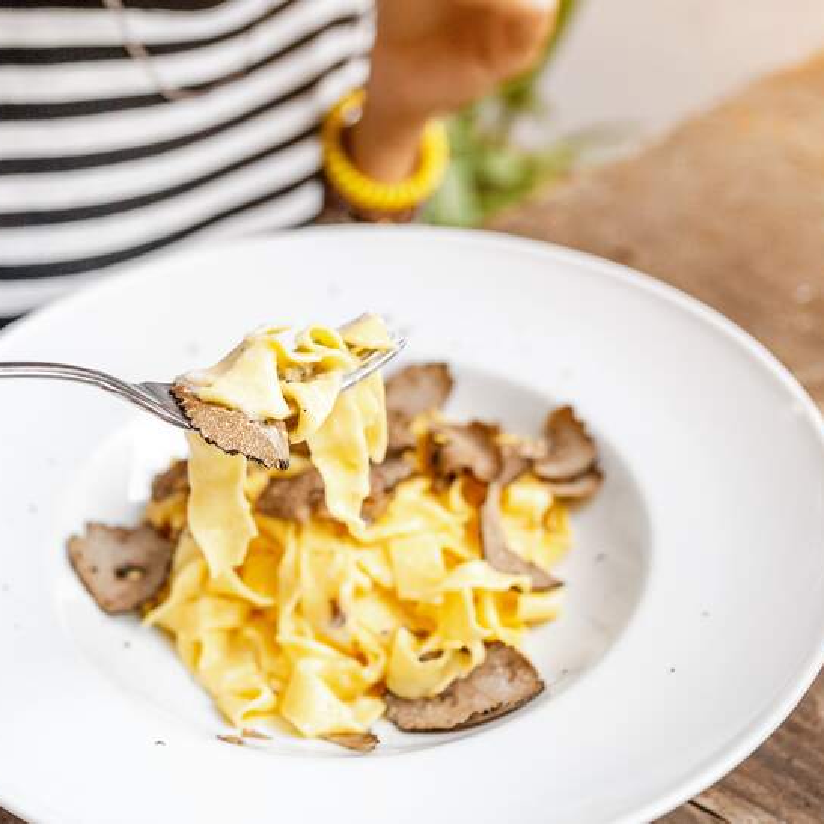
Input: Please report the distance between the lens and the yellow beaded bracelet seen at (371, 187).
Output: 803 mm
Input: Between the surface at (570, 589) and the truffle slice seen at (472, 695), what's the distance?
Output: 74 mm
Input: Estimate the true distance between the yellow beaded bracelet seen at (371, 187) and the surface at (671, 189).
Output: 150 mm
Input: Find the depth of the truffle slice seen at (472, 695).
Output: 552 mm
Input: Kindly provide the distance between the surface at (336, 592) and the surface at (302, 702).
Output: 48 mm
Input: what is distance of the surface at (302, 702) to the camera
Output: 563 mm
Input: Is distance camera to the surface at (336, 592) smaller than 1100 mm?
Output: yes
